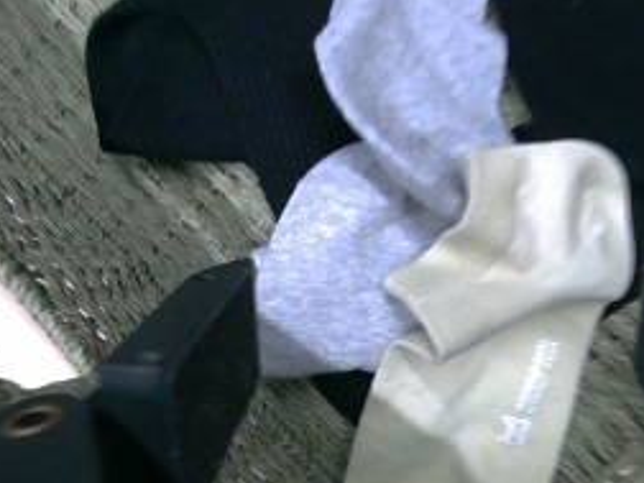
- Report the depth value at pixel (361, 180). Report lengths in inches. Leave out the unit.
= 7.4
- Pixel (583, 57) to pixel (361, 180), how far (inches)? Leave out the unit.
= 3.7
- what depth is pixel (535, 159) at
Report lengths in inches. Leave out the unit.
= 6.7
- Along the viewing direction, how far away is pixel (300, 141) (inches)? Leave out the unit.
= 8.2
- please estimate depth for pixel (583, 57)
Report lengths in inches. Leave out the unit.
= 7.5
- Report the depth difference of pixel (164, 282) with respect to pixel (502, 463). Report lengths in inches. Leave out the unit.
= 1.6
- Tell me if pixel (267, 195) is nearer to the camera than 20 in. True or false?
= True.
